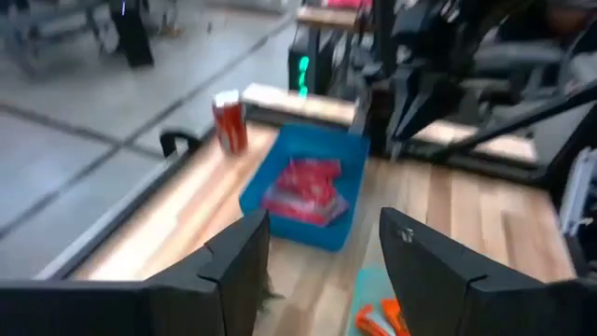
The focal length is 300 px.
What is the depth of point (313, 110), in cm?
81.6
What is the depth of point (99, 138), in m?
2.195
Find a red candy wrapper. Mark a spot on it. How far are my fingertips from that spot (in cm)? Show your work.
Where the fingertips would meet: pixel (328, 223), depth ≈ 11.0 cm
Red candy wrapper: pixel (303, 199), depth ≈ 56.5 cm
Forward = object depth - fingertip depth = 56.5 - 11.0 = 45.5 cm
Right of the fingertips ≈ -0.4 cm
Down from the fingertips ≈ 3.4 cm
Distance = √(forward² + right² + down²) = √(45.5² + (-0.4)² + 3.4²) = 45.6 cm
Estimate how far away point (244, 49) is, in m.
3.529
